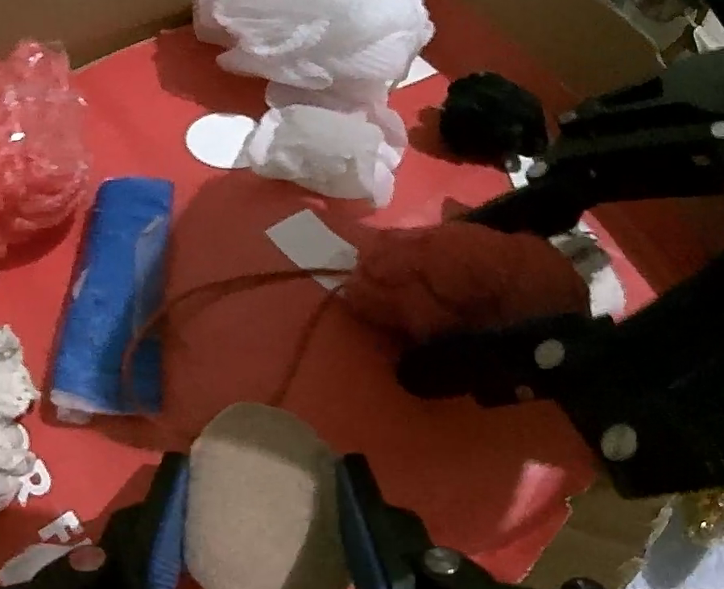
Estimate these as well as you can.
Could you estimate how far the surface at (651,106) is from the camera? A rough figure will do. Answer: That's 13 cm.
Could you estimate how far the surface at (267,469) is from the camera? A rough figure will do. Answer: That's 11 cm.
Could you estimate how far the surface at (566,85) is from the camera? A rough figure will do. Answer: That's 22 cm.
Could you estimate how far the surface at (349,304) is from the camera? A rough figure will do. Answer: That's 15 cm.
